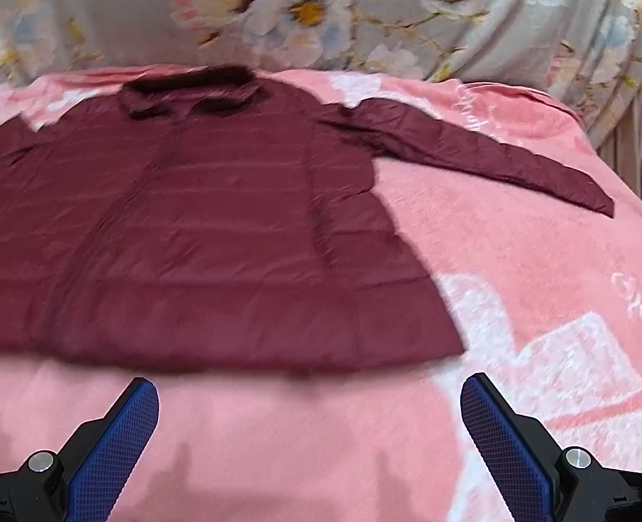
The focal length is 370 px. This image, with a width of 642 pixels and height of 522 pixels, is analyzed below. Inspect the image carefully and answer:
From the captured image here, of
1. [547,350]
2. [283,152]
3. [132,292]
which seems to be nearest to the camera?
[132,292]

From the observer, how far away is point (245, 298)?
0.749ft

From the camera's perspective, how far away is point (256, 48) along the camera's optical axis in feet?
2.13

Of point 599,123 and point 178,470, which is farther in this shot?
point 599,123

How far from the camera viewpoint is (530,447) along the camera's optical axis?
7.0 cm

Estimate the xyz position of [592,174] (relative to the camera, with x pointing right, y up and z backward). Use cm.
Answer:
(51.5, 16.9, -56.2)

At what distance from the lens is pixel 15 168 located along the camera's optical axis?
0.38m

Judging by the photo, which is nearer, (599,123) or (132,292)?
(132,292)

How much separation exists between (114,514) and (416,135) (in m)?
0.51

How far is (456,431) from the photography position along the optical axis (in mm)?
196

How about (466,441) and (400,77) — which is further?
(400,77)

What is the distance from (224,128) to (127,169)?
14.7 cm

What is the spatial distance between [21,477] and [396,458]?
7.06 inches

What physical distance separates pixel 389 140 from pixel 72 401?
0.44 metres

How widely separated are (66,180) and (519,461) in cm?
46.3

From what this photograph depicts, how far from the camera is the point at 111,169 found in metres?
0.37

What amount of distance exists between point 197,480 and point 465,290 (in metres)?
0.24

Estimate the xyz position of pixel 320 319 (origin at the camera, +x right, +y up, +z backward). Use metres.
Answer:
(0.000, -0.034, -0.219)

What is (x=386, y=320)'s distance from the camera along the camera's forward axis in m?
0.23

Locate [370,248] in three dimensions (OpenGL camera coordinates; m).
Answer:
(0.038, 0.010, -0.287)

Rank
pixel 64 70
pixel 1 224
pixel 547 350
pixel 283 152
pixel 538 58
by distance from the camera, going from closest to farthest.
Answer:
pixel 547 350
pixel 1 224
pixel 283 152
pixel 64 70
pixel 538 58

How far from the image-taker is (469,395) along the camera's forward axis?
0.10m

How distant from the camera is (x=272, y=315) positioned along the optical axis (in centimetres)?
21.9
